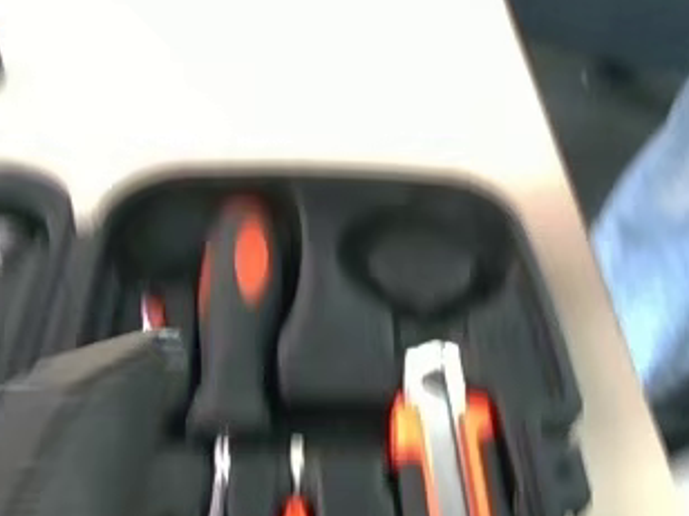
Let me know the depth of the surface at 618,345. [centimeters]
Approx. 29.2 centimeters
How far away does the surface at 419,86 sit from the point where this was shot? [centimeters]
Approx. 39.5 centimeters
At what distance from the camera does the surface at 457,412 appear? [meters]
Approx. 0.244 meters
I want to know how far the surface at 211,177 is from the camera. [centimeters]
Approx. 30.5 centimeters
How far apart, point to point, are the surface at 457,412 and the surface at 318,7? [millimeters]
Approx. 258 millimeters
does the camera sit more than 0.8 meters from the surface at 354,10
No
